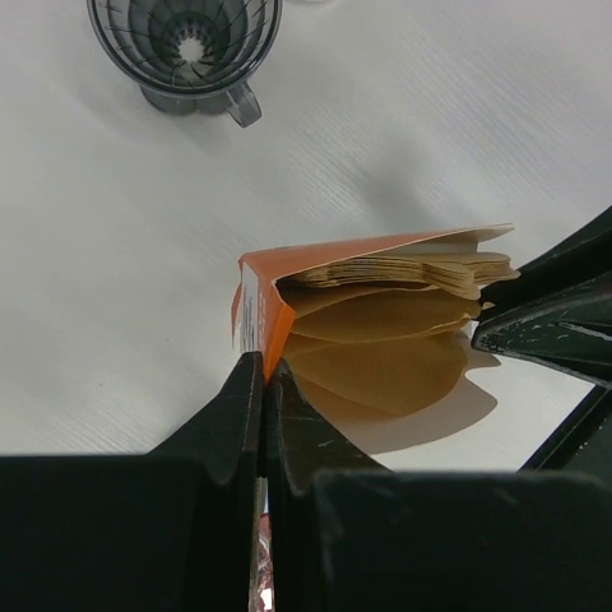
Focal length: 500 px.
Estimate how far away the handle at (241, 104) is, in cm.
28.8
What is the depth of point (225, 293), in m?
0.372
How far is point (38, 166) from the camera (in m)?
0.346
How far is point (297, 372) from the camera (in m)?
0.157
